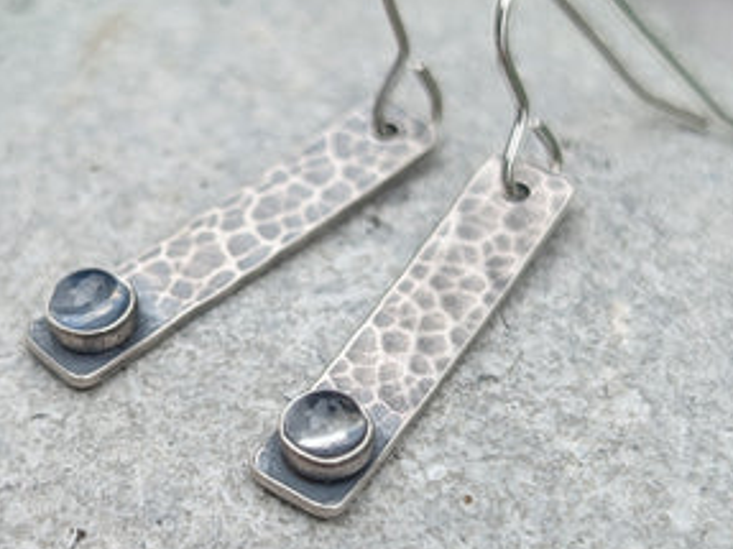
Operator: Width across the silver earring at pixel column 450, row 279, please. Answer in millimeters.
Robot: 5 mm
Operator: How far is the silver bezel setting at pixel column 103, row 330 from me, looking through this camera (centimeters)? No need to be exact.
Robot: 13 cm
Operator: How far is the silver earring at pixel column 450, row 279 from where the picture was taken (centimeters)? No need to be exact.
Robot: 13 cm
